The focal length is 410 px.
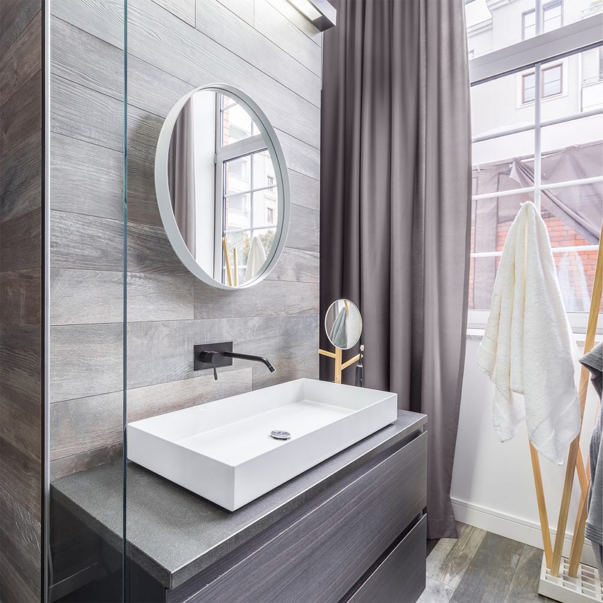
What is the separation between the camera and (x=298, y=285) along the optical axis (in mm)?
1578

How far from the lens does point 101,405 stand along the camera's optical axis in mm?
626

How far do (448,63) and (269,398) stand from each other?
1.53 m

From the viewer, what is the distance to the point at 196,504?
78 centimetres

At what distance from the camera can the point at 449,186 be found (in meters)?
1.72

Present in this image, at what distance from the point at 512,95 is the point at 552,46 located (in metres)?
0.21

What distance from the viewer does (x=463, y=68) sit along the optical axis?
168 centimetres

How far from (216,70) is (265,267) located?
0.63 metres

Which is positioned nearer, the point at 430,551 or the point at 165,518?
the point at 165,518

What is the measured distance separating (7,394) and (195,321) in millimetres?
520

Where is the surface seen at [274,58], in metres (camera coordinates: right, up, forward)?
(-0.10, 0.87, 1.47)

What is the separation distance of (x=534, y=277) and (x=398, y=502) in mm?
840

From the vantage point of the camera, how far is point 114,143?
0.64 meters

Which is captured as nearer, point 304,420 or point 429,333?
point 304,420

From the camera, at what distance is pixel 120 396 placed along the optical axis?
0.57m

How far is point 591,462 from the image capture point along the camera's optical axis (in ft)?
4.25

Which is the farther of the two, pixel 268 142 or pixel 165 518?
pixel 268 142

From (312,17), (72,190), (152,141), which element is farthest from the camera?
(312,17)

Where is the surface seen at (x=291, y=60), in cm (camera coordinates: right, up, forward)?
(-4, 91, 155)

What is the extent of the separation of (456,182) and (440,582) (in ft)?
5.06

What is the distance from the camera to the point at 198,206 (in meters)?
1.20

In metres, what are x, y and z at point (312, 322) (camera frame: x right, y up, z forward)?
(0.05, -0.09, 1.66)

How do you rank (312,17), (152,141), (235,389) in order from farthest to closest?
(312,17) → (235,389) → (152,141)
